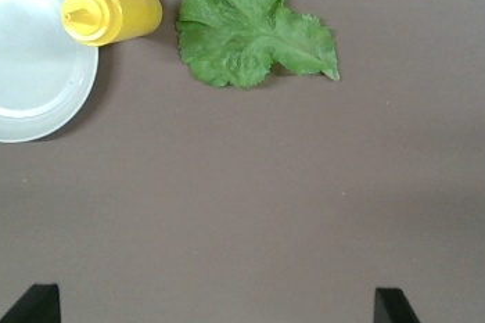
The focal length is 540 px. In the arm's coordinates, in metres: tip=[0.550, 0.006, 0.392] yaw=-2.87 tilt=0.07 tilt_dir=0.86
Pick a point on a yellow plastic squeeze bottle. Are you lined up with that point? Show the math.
Yellow plastic squeeze bottle: at (101, 15)
Going straight down, the gripper lands at: (264, 104)
Offset right in the picture ≈ -0.111 m
Offset up in the picture ≈ 0.089 m
Picture right, in the arm's axes = (cos(yaw), sin(yaw)) = (cos(-2.87), sin(-2.87)) = (-0.963, -0.268)
Picture up, in the arm's axes = (-sin(yaw), cos(yaw)) = (0.268, -0.963)
Move = offset right · picture right + offset up · picture up = -0.111 · (-0.963, -0.268) + 0.089 · (0.268, -0.963) = (0.131, -0.056) m
Goal = tip + move = (0.550, 0.006) + (0.131, -0.056) = (0.681, -0.050) m
Length of the move = √(0.131² + (-0.056)²) = 0.142 m
Lined up (within 0.02 m)? 0.142 ≥ 0.02, so no
